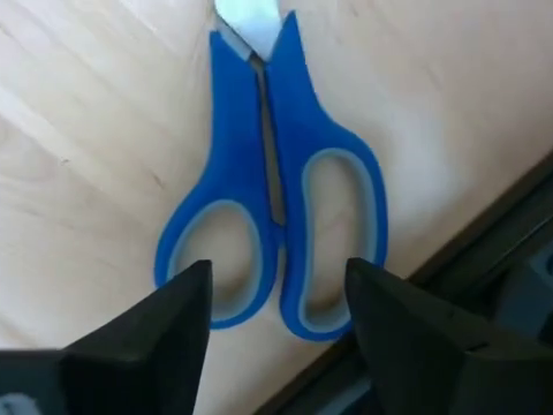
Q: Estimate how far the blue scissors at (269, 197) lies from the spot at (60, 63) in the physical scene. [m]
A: 0.073 metres
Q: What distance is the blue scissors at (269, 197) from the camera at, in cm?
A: 12.0 centimetres
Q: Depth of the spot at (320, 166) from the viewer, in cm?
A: 12.3 centimetres
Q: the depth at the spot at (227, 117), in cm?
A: 10.8 centimetres
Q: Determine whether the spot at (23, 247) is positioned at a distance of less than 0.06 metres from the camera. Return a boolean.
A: false
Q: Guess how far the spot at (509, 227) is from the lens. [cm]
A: 12.9 centimetres
